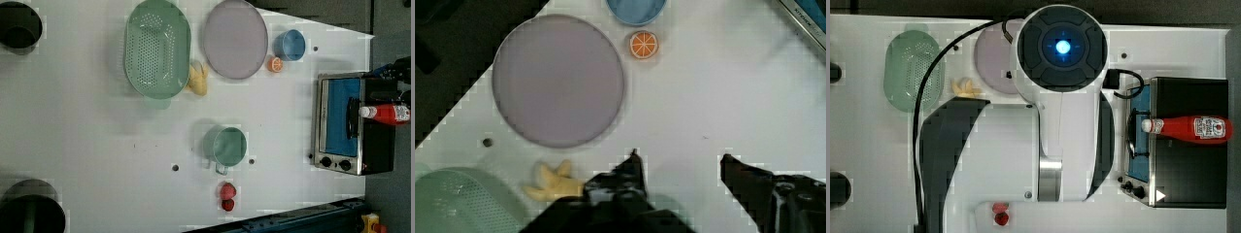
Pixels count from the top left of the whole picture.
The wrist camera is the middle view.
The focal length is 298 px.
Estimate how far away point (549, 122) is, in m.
0.48
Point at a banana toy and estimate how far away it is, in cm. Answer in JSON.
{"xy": [551, 182], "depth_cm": 47.6}
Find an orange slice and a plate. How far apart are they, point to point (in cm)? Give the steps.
Orange slice: at (643, 44), depth ≈ 48.3 cm
Plate: at (558, 80), depth ≈ 48.5 cm
Gap in the image plane ≈ 14.9 cm
Depth gap = 48.5 − 48.3 = 0.2 cm
Straight-line distance = √(gap in the image plane² + depth gap²) = √(14.9² + 0.2²) = 14.9 cm
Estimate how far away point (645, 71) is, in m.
0.50
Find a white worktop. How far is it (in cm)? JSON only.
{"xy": [725, 92], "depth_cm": 50.4}
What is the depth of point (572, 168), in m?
0.49
